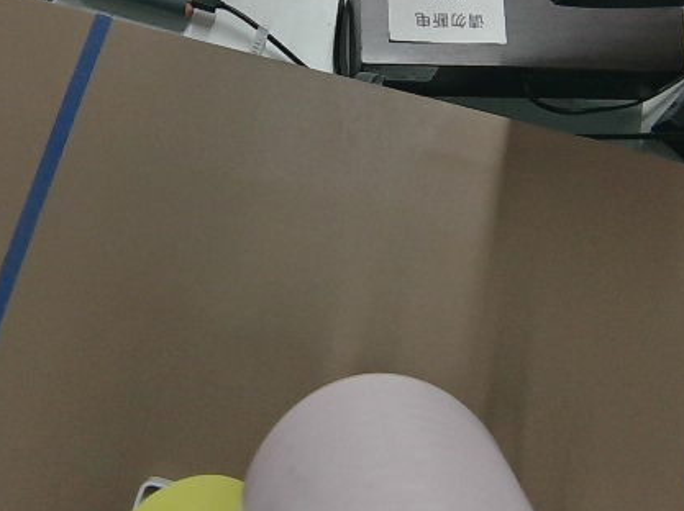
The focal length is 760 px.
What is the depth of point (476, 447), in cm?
17.0
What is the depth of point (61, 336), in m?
0.405
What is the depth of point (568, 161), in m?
0.456
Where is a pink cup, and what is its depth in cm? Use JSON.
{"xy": [384, 465], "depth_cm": 15.6}
